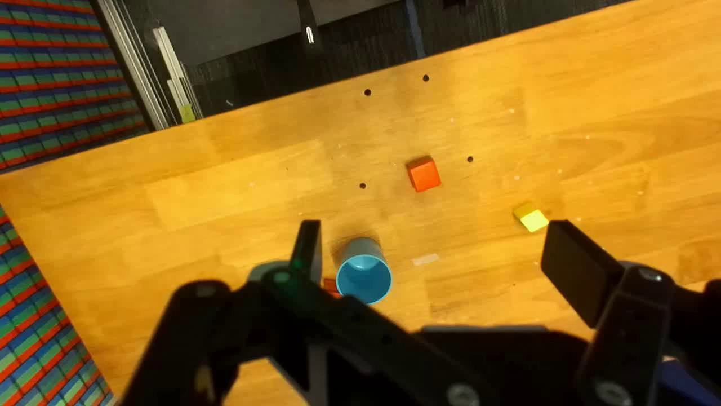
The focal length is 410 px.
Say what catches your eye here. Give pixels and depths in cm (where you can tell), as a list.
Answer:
- triangular red block (330, 285)
- blue cup (365, 279): 63.3 cm

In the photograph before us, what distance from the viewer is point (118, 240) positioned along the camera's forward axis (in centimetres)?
63.4

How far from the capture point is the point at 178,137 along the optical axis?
1.913 feet

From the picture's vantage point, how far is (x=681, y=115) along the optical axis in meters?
0.57

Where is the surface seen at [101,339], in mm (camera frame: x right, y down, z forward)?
(-433, 225, 688)

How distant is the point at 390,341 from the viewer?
8.3cm

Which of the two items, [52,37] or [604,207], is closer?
[604,207]

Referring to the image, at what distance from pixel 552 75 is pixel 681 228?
1.042 feet

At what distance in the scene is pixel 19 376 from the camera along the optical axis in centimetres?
60.7

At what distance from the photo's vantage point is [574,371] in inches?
3.12

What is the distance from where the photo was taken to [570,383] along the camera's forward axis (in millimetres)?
78

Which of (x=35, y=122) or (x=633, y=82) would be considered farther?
(x=35, y=122)

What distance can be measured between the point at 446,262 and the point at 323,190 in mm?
223

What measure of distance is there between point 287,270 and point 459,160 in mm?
509

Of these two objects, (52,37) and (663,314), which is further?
(52,37)

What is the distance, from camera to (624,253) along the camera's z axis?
2.110 ft

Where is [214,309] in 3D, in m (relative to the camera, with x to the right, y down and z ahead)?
(-0.035, 0.025, 0.099)

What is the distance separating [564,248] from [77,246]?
0.71 meters
